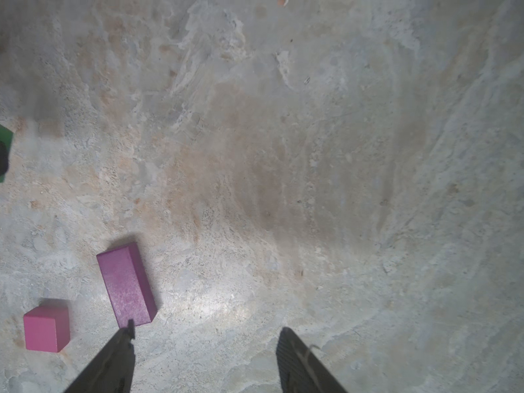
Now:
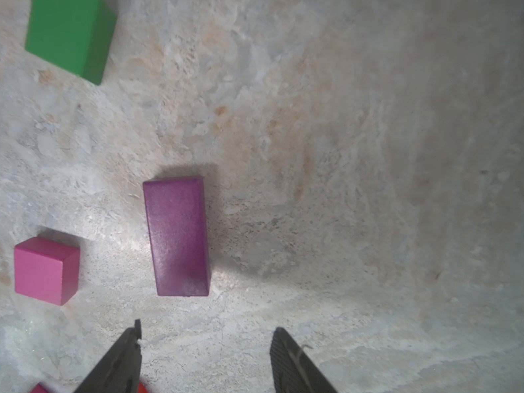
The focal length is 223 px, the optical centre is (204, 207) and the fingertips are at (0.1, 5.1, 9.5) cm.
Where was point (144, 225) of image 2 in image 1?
[103, 282]
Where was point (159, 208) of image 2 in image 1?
[108, 269]
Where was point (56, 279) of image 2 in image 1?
[52, 333]
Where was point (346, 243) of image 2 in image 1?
[236, 264]
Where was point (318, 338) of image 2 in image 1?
[242, 338]
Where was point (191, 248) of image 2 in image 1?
[135, 290]
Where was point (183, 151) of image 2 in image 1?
[121, 229]
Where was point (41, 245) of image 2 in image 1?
[41, 311]
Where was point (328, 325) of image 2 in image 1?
[245, 327]
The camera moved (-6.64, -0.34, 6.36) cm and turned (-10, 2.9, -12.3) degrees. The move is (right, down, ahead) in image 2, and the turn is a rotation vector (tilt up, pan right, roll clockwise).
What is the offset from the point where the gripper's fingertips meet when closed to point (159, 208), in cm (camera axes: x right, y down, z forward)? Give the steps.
Same point in image 1: (108, 269)
Lens distortion: small
Without the rotation = (108, 269) rotated by (10, -2.9, 12.3) degrees = (90, 207)
Disparity in x = 90 - 159 = -69 px
Pixels from centre = 90 - 204 = -114 px
Depth = (focal length × move right - pixels from centre × move ahead) / disparity = (223 × (-6.64) - (-114) × 6.36) / (-69) = (-1480.72 - (-725.04)) / (-69) = -755.68 / (-69) = 11.0 cm
Right of the camera = (x - centre x) × depth / focal length = (159 - 204) × 11.0 / 223 = -2.2 cm
Down from the camera = (y - centre y) × depth / focal length = (208 - 207) × 11.0 / 223 = 0.0 cm
From the fingertips = (right, down, depth) - fingertips = (-2.2, 0.0, 11.0) - (0.1, 5.1, 9.5) = (-2.3, -5.1, 1.5) cm
Between the fingers? no
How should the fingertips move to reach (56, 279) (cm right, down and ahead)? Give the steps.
Same point in image 1: (52, 333)
Lens distortion: small
Without the rotation = (52, 333) rotated by (10, -2.9, 12.3) degrees = (27, 256)
Disparity in x = 27 - 56 = -29 px
Pixels from centre = 27 - 204 = -177 px
Depth = (focal length × move right - pixels from centre × move ahead) / disparity = (223 × (-6.64) - (-177) × 6.36) / (-29) = (-1480.72 - (-1125.72)) / (-29) = -355 / (-29) = 12.2 cm
Right of the camera ≈ -8.1 cm
Down from the camera ≈ 3.6 cm
From the fingertips = (right, down, depth) - fingertips = (-8.1, 3.6, 12.2) - (0.1, 5.1, 9.5) = (-8.2, -1.5, 2.7) cm
Between the fingers? no
